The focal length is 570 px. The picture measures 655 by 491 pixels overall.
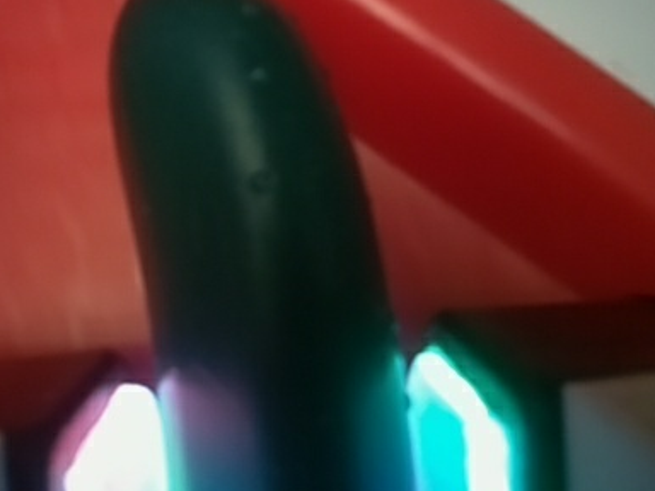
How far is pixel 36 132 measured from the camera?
2.86 inches

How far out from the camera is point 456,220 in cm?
7.5

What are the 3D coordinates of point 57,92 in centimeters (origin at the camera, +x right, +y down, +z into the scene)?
(-3.7, -2.1, 7.3)

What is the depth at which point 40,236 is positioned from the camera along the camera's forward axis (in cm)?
7.3

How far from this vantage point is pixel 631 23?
88 millimetres

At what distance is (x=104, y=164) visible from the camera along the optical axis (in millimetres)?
73

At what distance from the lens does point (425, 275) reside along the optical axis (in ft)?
0.247

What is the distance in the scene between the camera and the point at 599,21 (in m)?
0.088

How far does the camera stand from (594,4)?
0.088 metres

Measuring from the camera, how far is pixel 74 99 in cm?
7.3

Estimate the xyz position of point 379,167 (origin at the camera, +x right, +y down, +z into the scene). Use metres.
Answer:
(0.007, -0.010, 0.074)
